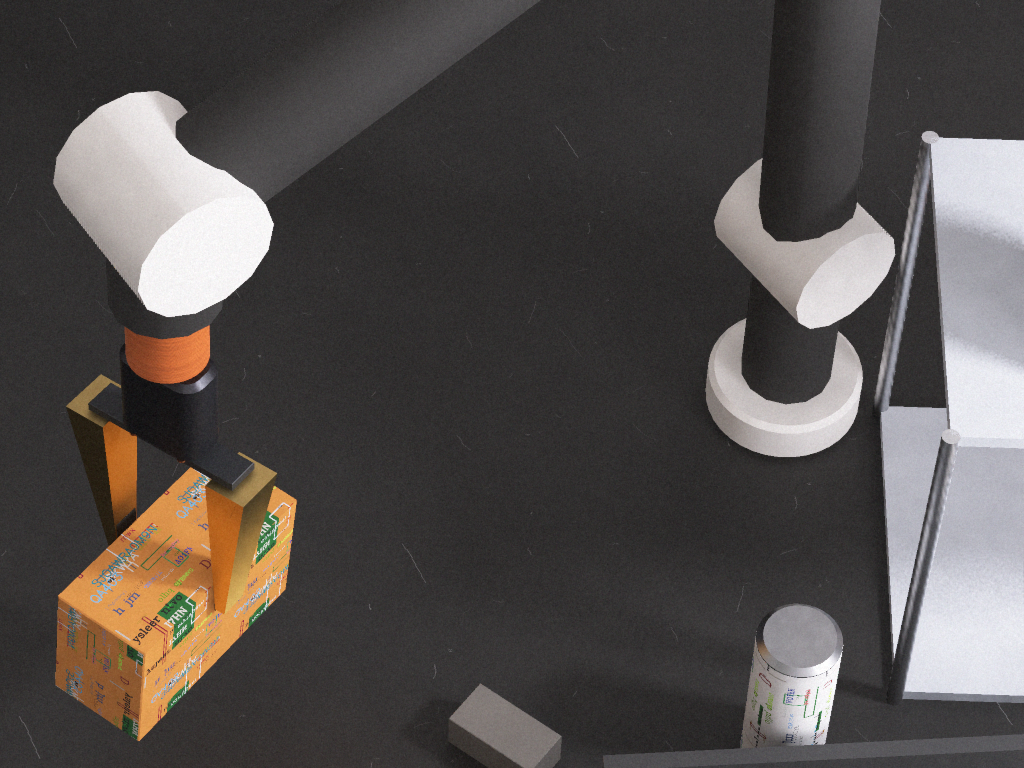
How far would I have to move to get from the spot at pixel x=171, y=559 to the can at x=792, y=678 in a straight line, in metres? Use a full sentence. Measured in 3D, the distance from the spot at pixel x=171, y=559 to the can at x=792, y=678 is 0.38 meters.
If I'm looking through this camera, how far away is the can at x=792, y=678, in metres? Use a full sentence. The range from the camera to the can at x=792, y=678 is 1.84 meters.
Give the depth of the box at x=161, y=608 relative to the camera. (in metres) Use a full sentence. From the viewpoint of this photo, the box at x=161, y=608 is 1.77 meters away.
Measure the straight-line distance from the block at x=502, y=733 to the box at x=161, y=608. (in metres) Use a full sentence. The estimated distance from the box at x=161, y=608 to the block at x=502, y=733 is 0.27 meters.
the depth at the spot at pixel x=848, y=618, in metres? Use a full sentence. From the lens, the spot at pixel x=848, y=618 is about 2.02 meters away.
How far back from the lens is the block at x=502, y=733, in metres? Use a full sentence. In camera coordinates, the block at x=502, y=733 has a depth of 1.93 meters.
